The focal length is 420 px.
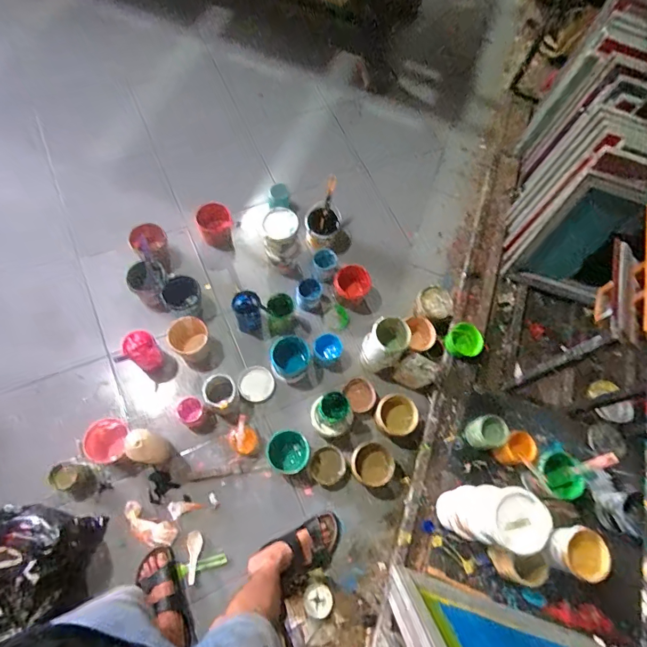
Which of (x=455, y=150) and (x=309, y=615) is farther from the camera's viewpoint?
(x=455, y=150)

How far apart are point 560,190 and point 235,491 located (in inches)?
53.96

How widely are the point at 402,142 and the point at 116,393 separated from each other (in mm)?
1606

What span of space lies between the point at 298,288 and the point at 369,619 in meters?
1.041

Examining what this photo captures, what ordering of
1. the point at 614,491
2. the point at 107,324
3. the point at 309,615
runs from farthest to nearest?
the point at 107,324, the point at 309,615, the point at 614,491

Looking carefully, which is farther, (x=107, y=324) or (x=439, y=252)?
(x=439, y=252)

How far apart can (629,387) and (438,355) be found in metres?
0.537

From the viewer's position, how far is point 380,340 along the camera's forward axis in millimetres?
1335

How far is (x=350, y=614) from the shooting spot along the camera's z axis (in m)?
1.223

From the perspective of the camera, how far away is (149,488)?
50.26 inches

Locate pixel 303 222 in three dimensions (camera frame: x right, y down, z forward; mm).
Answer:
(-74, -372, 1563)

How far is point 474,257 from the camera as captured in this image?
162.4 centimetres

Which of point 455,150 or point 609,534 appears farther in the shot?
point 455,150

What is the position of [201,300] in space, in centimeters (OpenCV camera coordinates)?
(-42.4, -8.1, 147.9)

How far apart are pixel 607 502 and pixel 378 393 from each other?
0.666 meters

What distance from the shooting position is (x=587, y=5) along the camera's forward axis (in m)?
1.701

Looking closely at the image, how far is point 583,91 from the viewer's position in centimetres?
142.9

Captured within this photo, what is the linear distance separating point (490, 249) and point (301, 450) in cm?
101.9

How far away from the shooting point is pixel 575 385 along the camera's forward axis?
3.804 feet

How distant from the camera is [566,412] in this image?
3.834 feet

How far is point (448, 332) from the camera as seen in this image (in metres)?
1.461

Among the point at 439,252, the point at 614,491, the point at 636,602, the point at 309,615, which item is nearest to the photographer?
the point at 636,602

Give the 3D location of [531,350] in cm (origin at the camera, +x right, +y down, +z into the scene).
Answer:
(65.8, 8.7, 134.7)
